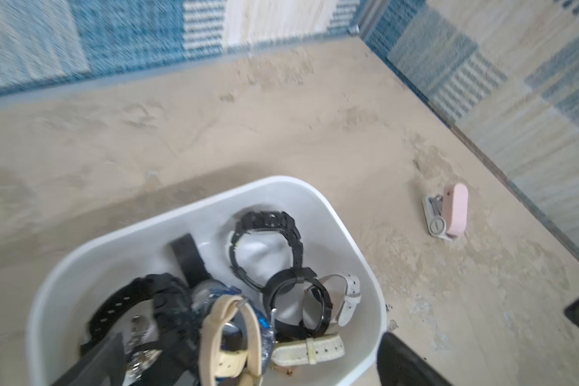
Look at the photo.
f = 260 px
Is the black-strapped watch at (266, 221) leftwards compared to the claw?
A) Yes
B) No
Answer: B
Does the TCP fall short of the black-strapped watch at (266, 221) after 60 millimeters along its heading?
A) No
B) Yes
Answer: B
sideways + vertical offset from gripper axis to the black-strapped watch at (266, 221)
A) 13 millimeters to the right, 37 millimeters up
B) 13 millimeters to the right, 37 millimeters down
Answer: B
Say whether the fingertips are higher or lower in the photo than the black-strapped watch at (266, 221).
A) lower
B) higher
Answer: A
